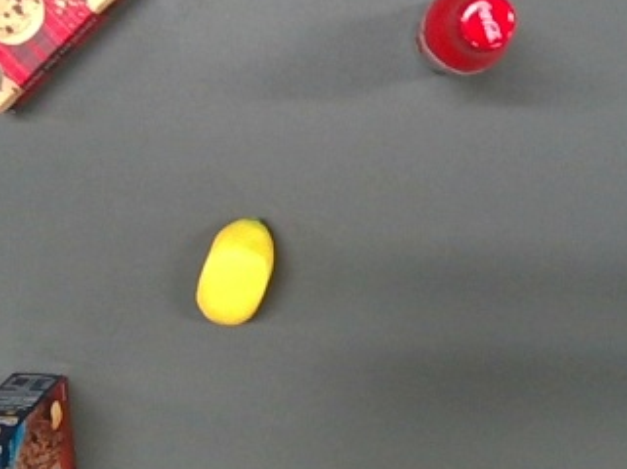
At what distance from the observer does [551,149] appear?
22.27 inches

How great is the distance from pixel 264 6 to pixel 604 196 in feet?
0.957

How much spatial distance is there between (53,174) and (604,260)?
43.0cm

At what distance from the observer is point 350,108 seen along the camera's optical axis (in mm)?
566

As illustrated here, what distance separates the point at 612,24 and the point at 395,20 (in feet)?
0.517

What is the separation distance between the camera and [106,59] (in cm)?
56.5

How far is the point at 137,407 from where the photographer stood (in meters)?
0.626

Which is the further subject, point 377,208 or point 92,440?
point 92,440

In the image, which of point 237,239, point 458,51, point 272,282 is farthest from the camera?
point 272,282

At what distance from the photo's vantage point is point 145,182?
58.4cm

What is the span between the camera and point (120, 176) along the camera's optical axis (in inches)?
22.99

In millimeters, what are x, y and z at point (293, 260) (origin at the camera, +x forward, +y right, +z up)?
(593, -15, -21)

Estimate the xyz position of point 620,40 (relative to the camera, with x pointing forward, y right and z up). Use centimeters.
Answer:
(54.6, 22.4, 14.2)

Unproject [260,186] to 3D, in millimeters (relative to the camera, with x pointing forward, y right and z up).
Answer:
(581, -40, 36)

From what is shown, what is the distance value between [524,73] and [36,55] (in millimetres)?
347

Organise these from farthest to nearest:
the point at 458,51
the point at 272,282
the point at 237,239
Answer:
the point at 272,282, the point at 237,239, the point at 458,51

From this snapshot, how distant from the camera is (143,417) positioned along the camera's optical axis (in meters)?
0.627

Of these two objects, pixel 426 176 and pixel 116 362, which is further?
pixel 116 362

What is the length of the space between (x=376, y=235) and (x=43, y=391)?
283mm

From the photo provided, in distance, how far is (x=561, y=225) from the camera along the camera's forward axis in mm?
578

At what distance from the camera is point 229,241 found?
55.5 cm

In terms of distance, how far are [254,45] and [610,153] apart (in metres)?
0.278

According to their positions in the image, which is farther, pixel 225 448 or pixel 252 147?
pixel 225 448
